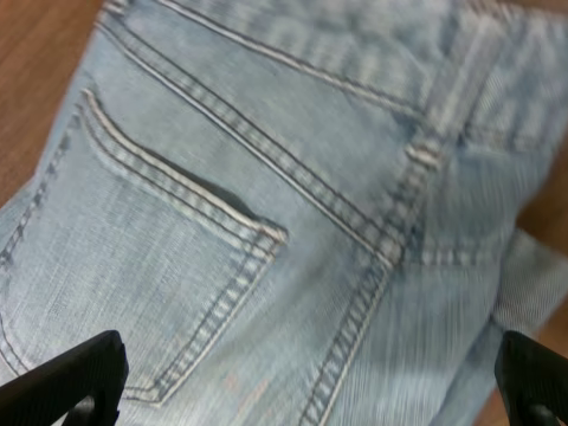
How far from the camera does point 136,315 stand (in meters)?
0.201

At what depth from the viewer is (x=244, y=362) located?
0.182 m

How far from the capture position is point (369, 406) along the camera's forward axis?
0.162 meters

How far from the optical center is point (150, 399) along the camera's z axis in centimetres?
20.1

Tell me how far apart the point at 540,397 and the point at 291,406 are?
121 mm

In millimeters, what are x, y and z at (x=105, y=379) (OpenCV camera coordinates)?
(-40, 38, 90)

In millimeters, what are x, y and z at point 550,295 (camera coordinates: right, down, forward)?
(110, 34, 149)

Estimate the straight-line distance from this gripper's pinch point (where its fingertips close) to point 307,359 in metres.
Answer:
0.082

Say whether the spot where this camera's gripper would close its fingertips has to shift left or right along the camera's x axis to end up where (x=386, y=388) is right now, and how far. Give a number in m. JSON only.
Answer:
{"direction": "right", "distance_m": 0.037}

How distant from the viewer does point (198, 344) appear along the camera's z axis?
0.622 feet

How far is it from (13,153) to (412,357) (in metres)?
0.251

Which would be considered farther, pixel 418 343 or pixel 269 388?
pixel 269 388

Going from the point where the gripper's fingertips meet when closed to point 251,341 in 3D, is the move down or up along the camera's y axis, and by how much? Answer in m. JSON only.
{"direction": "down", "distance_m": 0.026}

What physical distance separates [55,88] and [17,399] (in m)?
0.214

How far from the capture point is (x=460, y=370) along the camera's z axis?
0.152 meters

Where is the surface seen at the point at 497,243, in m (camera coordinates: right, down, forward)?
(0.088, 0.012, 0.150)

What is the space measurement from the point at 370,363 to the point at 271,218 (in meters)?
0.077

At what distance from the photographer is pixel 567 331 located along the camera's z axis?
0.153 metres

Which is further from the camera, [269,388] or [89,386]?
[269,388]

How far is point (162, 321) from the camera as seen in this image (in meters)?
0.196

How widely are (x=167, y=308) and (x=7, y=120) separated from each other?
0.157 meters

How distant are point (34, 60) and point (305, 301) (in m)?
0.212

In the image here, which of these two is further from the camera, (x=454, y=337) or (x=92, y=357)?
(x=454, y=337)

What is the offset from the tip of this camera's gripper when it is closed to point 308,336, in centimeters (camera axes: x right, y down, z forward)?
(0.4, 2.1, 7.5)

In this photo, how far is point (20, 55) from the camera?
0.238 meters

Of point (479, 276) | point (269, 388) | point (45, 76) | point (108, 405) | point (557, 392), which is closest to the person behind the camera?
point (557, 392)

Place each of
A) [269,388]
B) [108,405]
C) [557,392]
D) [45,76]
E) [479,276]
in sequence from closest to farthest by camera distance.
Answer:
[557,392]
[108,405]
[479,276]
[269,388]
[45,76]
